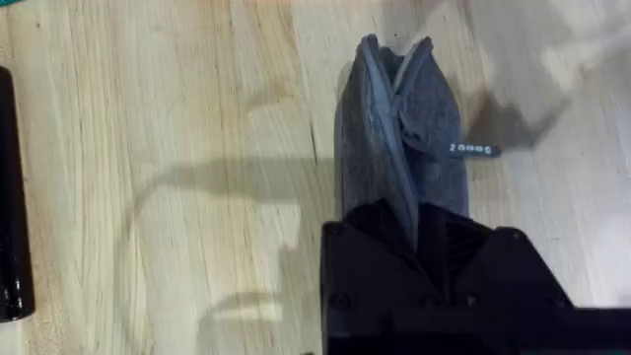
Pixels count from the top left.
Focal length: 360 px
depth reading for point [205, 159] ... 268 millimetres.
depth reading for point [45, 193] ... 266 millimetres.
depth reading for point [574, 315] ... 107 millimetres.
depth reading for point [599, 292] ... 261 millimetres.
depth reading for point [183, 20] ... 275 millimetres.
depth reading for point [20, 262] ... 256 millimetres.
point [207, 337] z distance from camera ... 259 millimetres.
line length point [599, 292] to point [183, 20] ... 370 millimetres.
